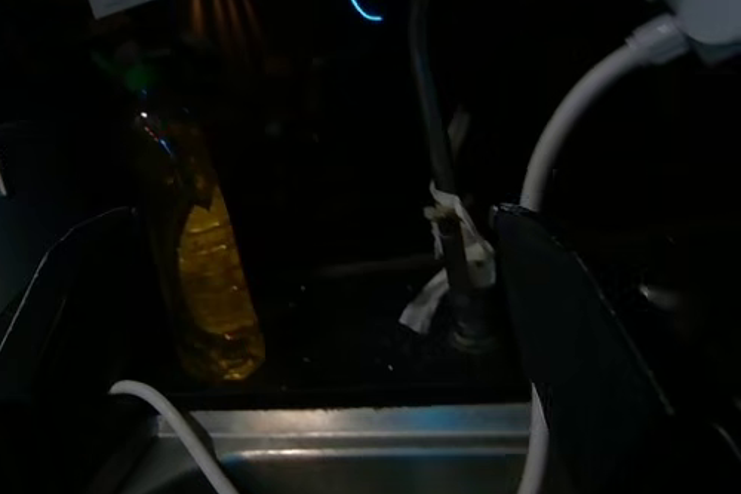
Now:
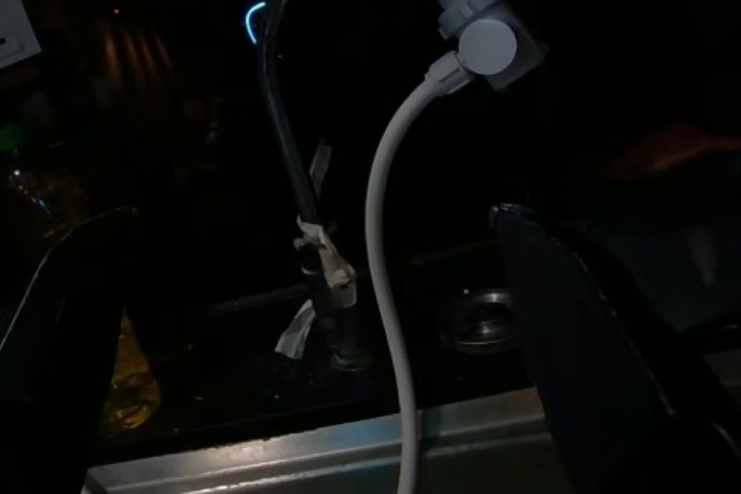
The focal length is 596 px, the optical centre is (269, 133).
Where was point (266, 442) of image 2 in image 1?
[376, 412]
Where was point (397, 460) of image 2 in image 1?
[522, 453]
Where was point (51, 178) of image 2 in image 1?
[176, 123]
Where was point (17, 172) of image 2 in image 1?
[144, 114]
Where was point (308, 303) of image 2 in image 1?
[442, 276]
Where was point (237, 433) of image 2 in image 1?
[347, 399]
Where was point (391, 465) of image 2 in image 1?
[513, 455]
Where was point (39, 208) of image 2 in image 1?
[163, 151]
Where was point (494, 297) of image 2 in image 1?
[644, 291]
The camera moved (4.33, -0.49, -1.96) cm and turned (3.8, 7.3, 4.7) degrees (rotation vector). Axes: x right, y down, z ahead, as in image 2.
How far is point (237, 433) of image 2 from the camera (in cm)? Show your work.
Match in image 1: (347, 399)
Lens distortion: small
Without the rotation = (347, 399) rotated by (-3.8, -7.3, -4.7) degrees = (296, 440)
Shift in x = 296 - 237 = 59 px
Pixels from centre = 296 - 269 = 27 px
Depth = (focal length * move right - pixels from centre * move ahead) / shift = (596 * 4.33 - 27 * (-1.96)) / 59 = (2580.68 - (-52.92)) / 59 = 2633.6 / 59 = 44.6 cm
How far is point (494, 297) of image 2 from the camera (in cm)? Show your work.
Match in image 1: (644, 291)
Lens distortion: small
Without the rotation = (644, 291) rotated by (-3.8, -7.3, -4.7) degrees = (563, 295)
Shift in x = 563 - 494 = 69 px
Pixels from centre = 563 - 269 = 294 px
Depth = (focal length * move right - pixels from centre * move ahead) / shift = (596 * 4.33 - 294 * (-1.96)) / 69 = (2580.68 - (-576.24)) / 69 = 3156.92 / 69 = 45.8 cm
